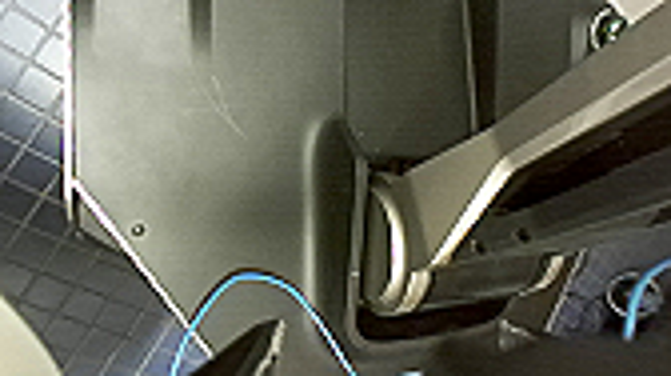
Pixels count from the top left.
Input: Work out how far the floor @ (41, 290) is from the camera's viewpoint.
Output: 53.3 cm
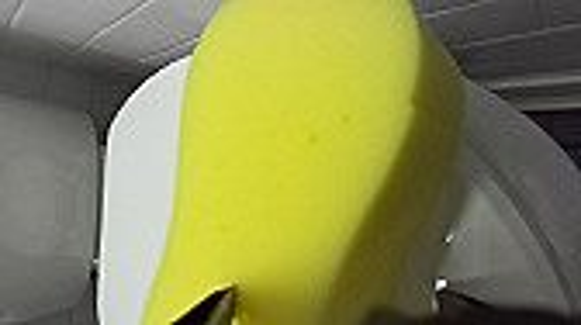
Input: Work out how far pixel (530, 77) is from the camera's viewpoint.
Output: 37.4 cm
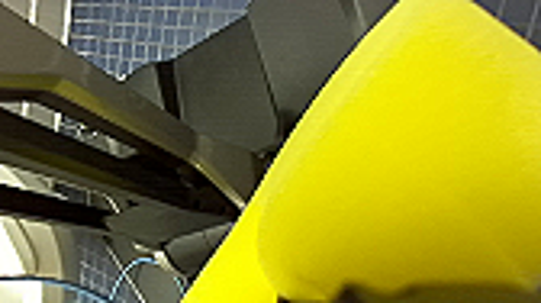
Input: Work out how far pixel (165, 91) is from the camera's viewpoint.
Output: 50.6 cm
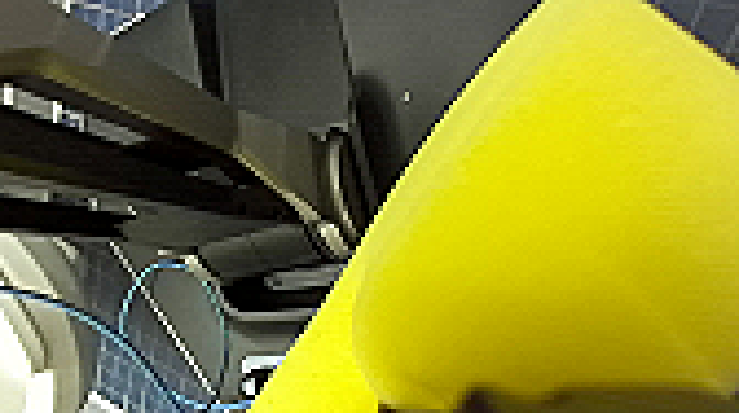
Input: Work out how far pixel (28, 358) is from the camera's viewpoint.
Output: 42.8 cm
